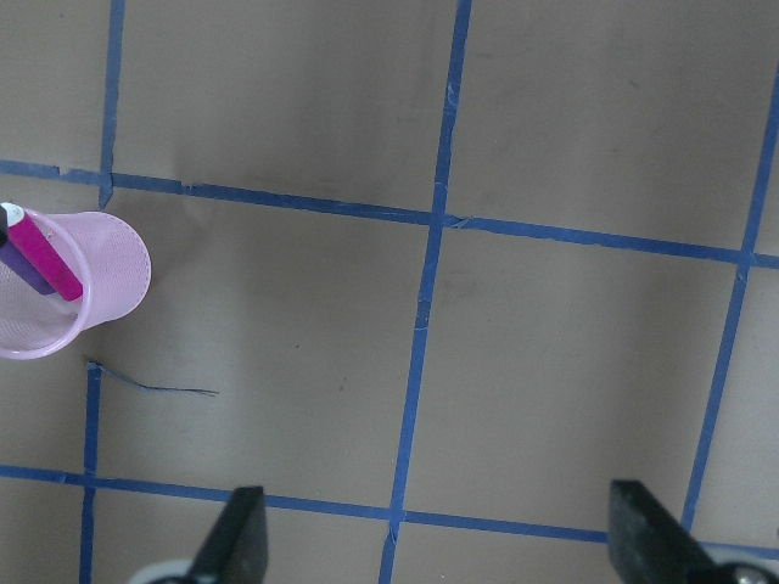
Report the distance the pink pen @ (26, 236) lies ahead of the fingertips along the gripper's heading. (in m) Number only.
0.162
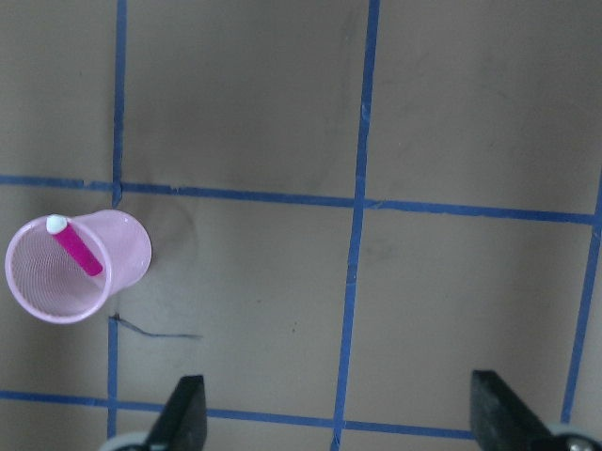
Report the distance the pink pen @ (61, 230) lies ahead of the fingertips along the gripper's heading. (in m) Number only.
0.179
